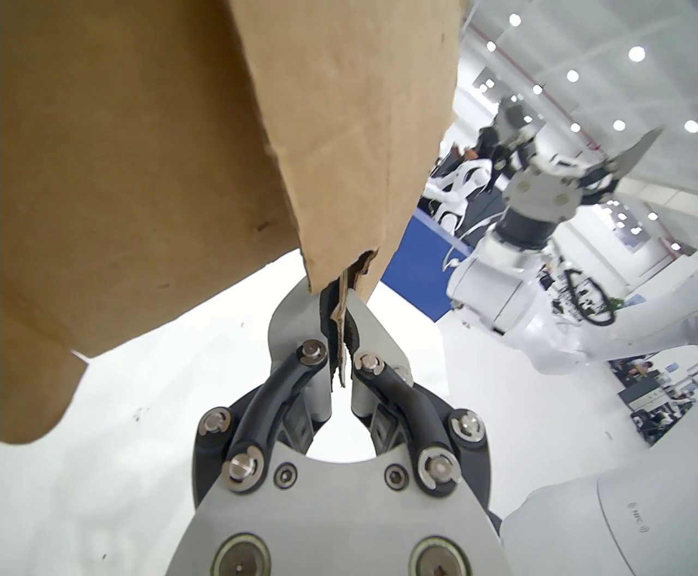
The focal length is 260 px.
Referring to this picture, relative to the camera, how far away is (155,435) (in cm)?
24.8

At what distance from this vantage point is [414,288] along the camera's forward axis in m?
1.34

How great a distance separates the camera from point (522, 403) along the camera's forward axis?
2559mm

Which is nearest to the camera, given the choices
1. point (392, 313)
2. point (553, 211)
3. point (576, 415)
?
point (553, 211)

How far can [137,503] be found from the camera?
206 mm

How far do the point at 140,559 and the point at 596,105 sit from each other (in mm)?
8510

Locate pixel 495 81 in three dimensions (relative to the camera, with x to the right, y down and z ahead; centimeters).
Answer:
(349.9, -477.8, 548.8)

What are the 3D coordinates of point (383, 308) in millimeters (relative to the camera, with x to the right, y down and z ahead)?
(114, 36, 680)

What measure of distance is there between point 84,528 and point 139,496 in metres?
0.04

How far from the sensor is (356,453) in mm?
361

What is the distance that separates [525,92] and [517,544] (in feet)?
26.66

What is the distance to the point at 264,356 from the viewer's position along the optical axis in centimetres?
38.4

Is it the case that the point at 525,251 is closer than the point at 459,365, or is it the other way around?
the point at 525,251

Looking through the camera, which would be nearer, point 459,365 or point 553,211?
point 553,211

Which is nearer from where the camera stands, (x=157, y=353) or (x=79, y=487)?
(x=79, y=487)

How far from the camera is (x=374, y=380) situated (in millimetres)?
82

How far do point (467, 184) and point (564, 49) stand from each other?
5.74 m

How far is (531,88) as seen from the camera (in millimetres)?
5439

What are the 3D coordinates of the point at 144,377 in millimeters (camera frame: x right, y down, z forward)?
(-213, 90, 276)

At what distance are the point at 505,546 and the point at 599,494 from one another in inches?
6.91

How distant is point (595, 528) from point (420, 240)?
1.06 m

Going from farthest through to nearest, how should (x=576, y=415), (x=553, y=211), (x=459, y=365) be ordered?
(x=576, y=415) > (x=459, y=365) > (x=553, y=211)

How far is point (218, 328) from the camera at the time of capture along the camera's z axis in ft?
1.22
